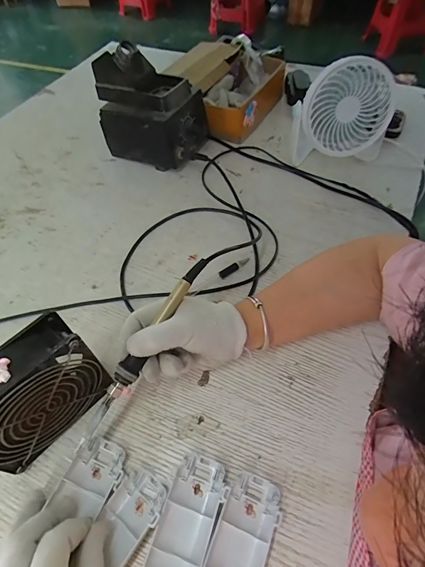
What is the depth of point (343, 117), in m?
0.505
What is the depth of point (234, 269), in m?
0.458
